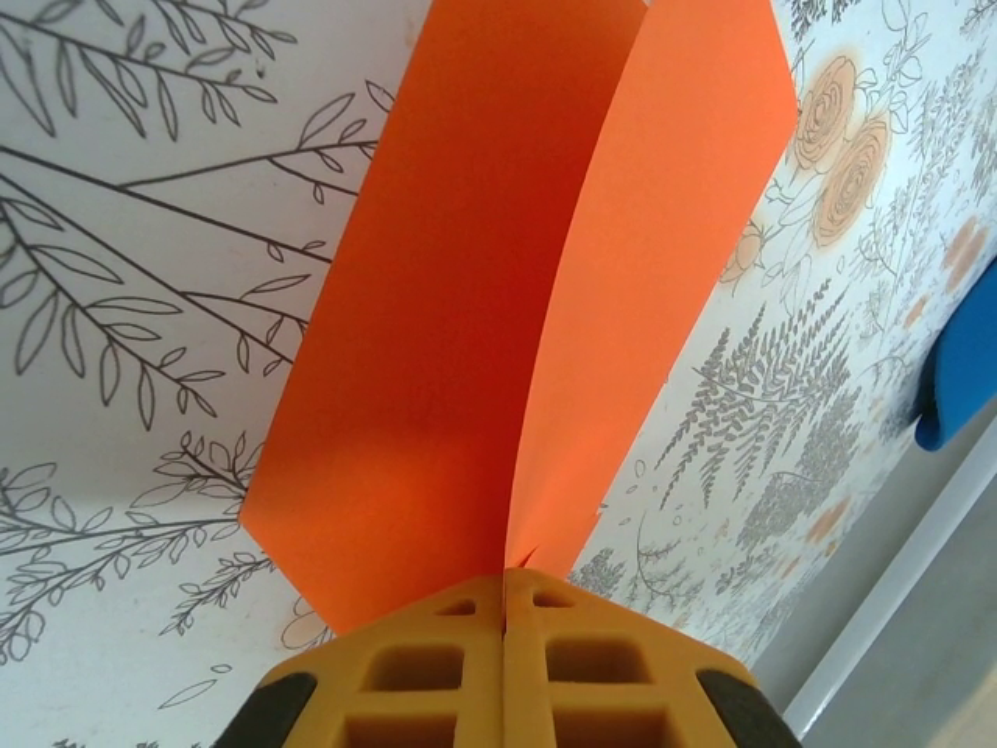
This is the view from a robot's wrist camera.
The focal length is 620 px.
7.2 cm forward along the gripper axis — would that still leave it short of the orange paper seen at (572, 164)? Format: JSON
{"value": false}
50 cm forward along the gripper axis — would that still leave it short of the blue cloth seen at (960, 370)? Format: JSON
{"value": false}
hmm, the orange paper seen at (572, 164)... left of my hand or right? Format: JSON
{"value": "right"}
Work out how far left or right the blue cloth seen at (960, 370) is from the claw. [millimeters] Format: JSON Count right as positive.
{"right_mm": 298}
